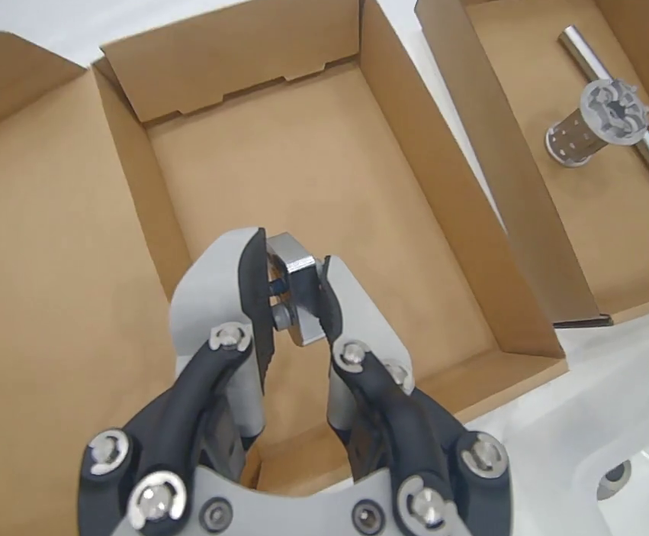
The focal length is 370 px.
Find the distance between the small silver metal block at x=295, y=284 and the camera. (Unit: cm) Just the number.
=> 12.6
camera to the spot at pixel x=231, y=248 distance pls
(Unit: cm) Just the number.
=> 11.3
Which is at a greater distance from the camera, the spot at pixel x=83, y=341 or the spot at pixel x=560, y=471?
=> spot at pixel x=560, y=471
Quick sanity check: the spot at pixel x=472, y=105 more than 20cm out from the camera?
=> Yes.
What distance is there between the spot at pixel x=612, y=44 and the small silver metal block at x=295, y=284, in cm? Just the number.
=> 44.8
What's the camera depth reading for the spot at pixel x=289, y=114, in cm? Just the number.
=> 31.2
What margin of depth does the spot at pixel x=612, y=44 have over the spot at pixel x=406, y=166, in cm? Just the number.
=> 5.5
